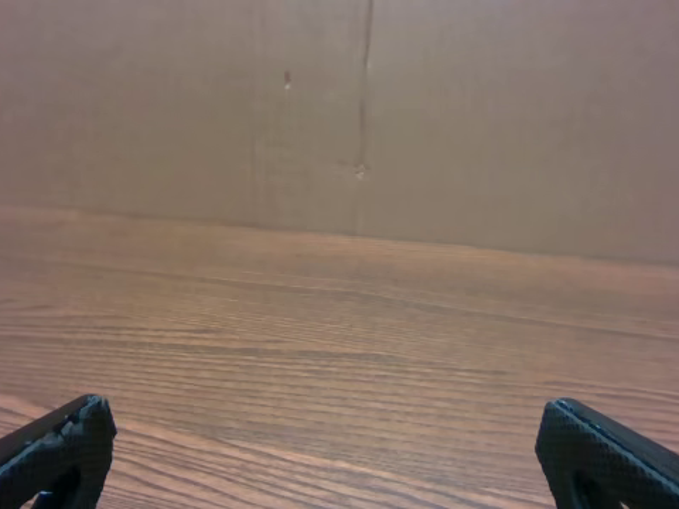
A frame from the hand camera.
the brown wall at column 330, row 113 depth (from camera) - 23.2 inches
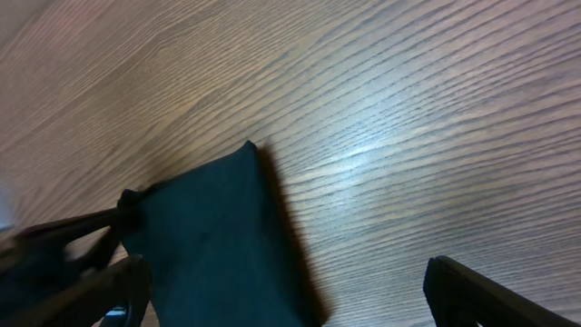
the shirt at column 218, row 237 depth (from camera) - 12.0 inches
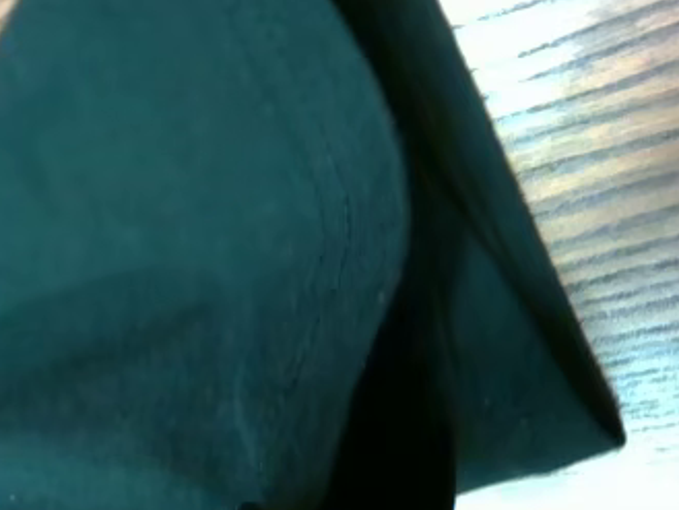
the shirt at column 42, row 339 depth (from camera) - 7.4 inches
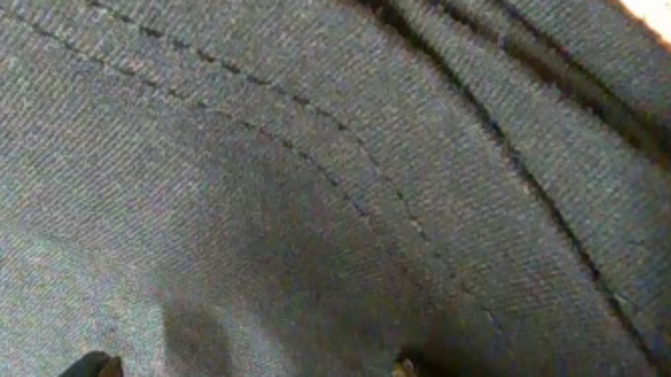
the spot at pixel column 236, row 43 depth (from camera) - 2.8 inches
